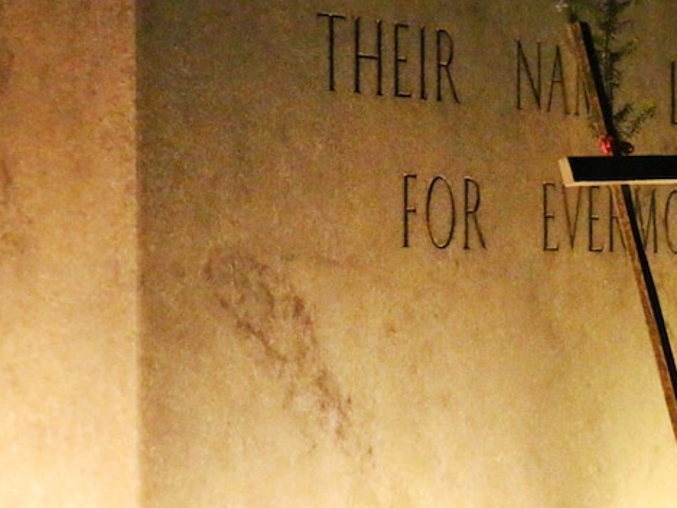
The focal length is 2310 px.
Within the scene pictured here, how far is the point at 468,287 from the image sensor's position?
847 cm

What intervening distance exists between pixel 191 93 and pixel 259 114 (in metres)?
0.33

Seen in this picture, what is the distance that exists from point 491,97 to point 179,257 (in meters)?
1.76

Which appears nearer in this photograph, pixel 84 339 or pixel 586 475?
pixel 84 339

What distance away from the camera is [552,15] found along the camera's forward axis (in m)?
8.94

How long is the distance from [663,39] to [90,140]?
9.95ft

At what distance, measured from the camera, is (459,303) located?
27.7 ft

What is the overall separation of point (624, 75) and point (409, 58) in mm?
1231

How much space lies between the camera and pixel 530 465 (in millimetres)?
8686

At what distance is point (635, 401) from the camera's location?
924 cm

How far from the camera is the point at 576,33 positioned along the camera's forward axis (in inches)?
344

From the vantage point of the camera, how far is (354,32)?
8.10 m

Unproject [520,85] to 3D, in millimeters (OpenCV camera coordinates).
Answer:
(691, -639, 8775)

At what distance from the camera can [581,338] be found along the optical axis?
353 inches

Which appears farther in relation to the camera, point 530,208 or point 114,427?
point 530,208

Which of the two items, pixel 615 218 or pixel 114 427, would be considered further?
pixel 615 218

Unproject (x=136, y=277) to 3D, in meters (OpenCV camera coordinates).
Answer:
(-0.63, 0.07, 7.23)

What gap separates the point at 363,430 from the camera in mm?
8007

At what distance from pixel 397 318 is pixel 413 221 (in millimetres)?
365

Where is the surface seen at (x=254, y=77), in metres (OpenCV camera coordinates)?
(-0.28, -0.59, 7.68)

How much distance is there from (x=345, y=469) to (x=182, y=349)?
0.88 m
